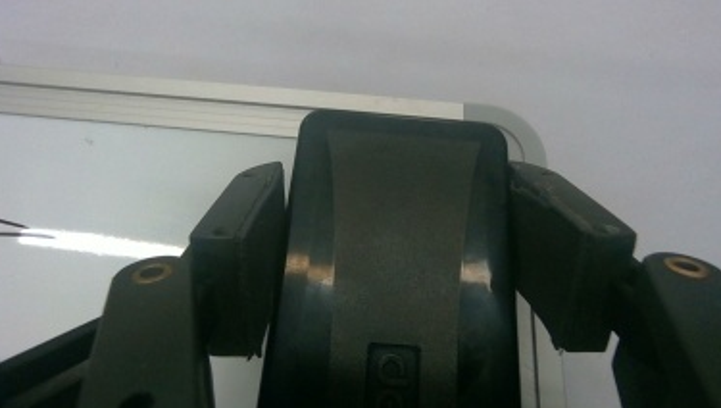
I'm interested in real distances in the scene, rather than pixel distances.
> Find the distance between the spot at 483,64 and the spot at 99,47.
Best guess: 145 mm.
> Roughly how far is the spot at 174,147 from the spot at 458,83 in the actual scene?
101 mm or so.
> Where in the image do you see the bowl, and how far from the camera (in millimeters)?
There isn't a bowl in this view.
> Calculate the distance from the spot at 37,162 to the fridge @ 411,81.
This image doesn't seem to have a fridge in it.
